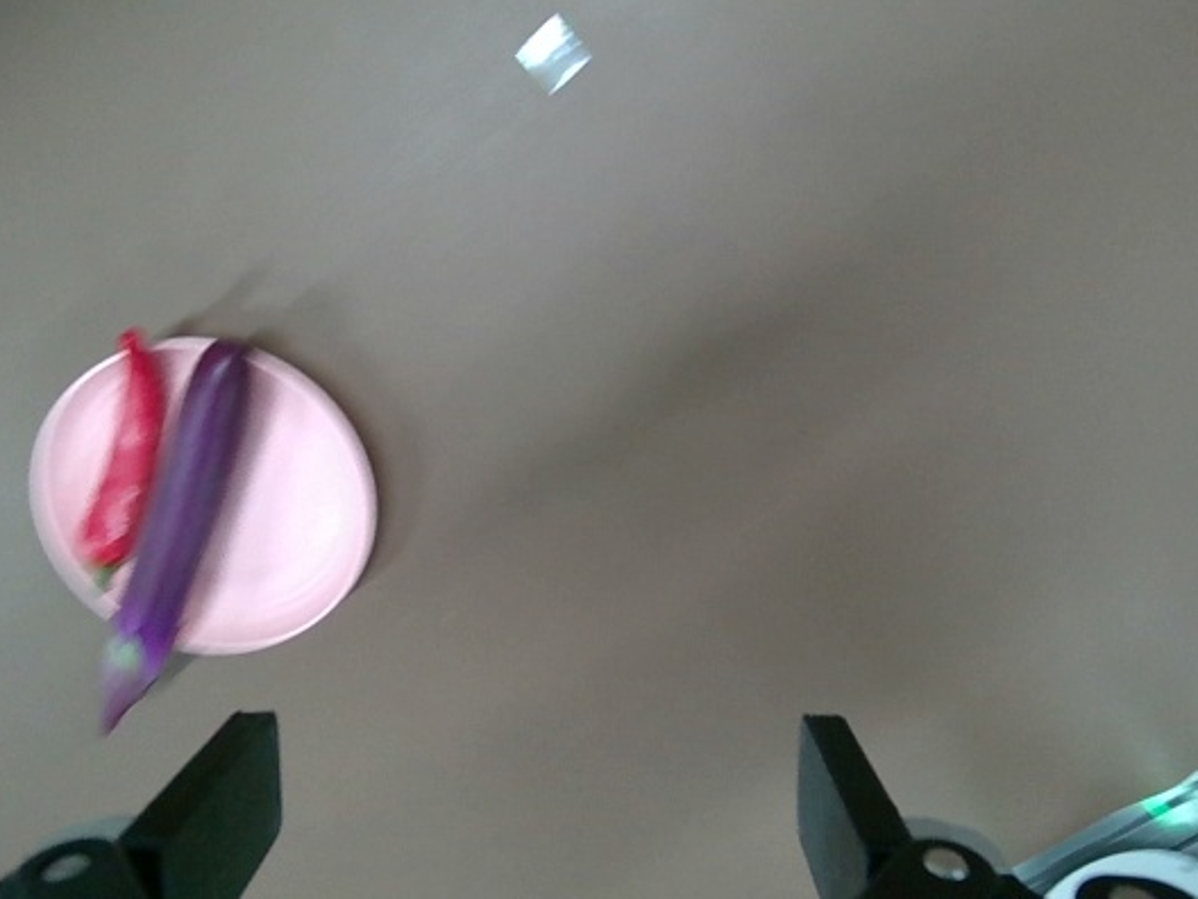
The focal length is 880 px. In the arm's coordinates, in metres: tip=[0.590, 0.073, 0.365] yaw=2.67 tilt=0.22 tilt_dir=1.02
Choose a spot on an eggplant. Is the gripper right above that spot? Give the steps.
Eggplant: at (187, 502)
Where the gripper would land: (590, 317)
Gap right in the image: about -0.230 m
Gap up in the image: about -0.092 m
Image right, in the arm's axes = (cos(yaw), sin(yaw)) = (cos(2.67), sin(2.67)) = (-0.891, 0.454)
Image up, in the arm's axes = (-sin(yaw), cos(yaw)) = (-0.454, -0.891)
Move = gap right * image right + gap up * image up = -0.230 * (-0.891, 0.454) + (-0.092) * (-0.454, -0.891) = (0.247, -0.022) m
Target = tip + move = (0.590, 0.073) + (0.247, -0.022) = (0.837, 0.051) m
Length of the move = sqrt(0.247^2 + (-0.022)^2) = 0.248 m
Lined up (within 0.02 m)? 0.248 >= 0.02, so no
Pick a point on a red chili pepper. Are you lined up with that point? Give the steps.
Red chili pepper: at (116, 516)
Where the gripper would land: (590, 317)
Gap right in the image: about -0.280 m
Gap up in the image: about -0.105 m
Image right, in the arm's axes = (cos(yaw), sin(yaw)) = (cos(2.67), sin(2.67)) = (-0.891, 0.454)
Image up, in the arm's axes = (-sin(yaw), cos(yaw)) = (-0.454, -0.891)
Move = gap right * image right + gap up * image up = -0.280 * (-0.891, 0.454) + (-0.105) * (-0.454, -0.891) = (0.297, -0.034) m
Target = tip + move = (0.590, 0.073) + (0.297, -0.034) = (0.887, 0.039) m
Length of the move = sqrt(0.297^2 + (-0.034)^2) = 0.299 m
Lined up (within 0.02 m)? 0.299 >= 0.02, so no
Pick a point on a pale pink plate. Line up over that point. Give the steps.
Pale pink plate: at (287, 555)
Where the gripper would land: (590, 317)
Gap right in the image: about -0.195 m
Gap up in the image: about -0.146 m
Image right, in the arm's axes = (cos(yaw), sin(yaw)) = (cos(2.67), sin(2.67)) = (-0.891, 0.454)
Image up, in the arm's axes = (-sin(yaw), cos(yaw)) = (-0.454, -0.891)
Move = gap right * image right + gap up * image up = -0.195 * (-0.891, 0.454) + (-0.146) * (-0.454, -0.891) = (0.240, 0.042) m
Target = tip + move = (0.590, 0.073) + (0.240, 0.042) = (0.830, 0.115) m
Length of the move = sqrt(0.240^2 + 0.042^2) = 0.244 m
Lined up before moving (within 0.02 m)? 0.244 >= 0.02, so no
